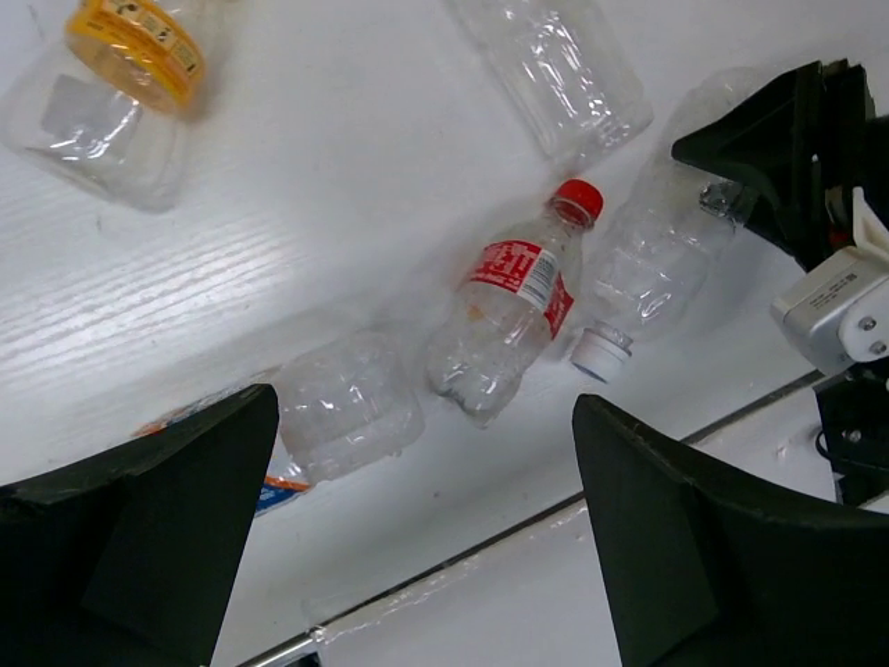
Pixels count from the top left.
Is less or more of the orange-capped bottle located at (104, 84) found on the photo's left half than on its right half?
More.
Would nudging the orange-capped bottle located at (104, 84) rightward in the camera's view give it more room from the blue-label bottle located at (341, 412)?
No.
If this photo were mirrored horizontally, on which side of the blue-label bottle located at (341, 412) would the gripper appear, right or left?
Left.
